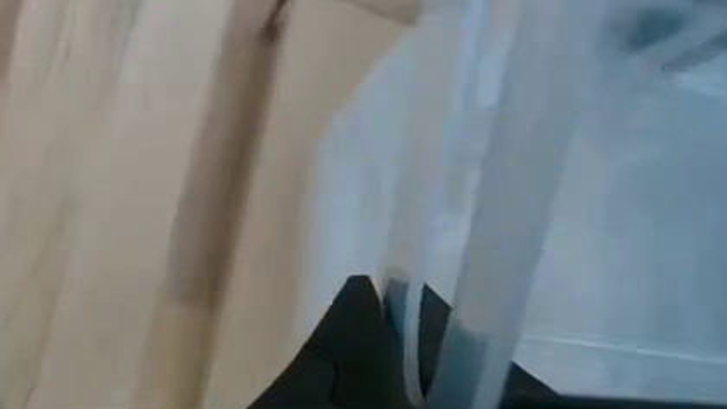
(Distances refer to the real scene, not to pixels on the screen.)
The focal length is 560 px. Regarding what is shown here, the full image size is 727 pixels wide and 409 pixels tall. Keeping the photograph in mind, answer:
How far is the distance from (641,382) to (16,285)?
29.8cm

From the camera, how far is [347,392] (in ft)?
0.211

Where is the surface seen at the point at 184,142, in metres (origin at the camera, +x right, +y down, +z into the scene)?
(-0.092, -0.032, 0.284)

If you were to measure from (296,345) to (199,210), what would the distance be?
87 millimetres

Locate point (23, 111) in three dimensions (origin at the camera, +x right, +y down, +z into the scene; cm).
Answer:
(-16.1, -4.4, 25.2)

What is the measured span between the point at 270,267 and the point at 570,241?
14.4cm

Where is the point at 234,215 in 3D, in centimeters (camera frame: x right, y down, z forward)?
(-6.7, 0.6, 29.0)

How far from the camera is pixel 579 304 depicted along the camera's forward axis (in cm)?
27.9

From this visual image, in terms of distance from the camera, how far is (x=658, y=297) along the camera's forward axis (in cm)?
29.4

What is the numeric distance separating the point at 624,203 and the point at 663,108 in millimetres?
53

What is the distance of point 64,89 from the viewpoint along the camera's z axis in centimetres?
26.1

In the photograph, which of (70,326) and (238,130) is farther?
(238,130)

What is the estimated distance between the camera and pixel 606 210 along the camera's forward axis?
288 mm

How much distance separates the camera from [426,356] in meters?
0.074

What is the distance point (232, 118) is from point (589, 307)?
202 mm

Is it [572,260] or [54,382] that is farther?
[572,260]

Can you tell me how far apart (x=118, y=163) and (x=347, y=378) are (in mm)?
237

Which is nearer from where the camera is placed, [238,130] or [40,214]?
[40,214]

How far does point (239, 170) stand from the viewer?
0.967ft

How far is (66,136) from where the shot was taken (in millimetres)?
259

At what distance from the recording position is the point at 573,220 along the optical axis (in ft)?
0.927
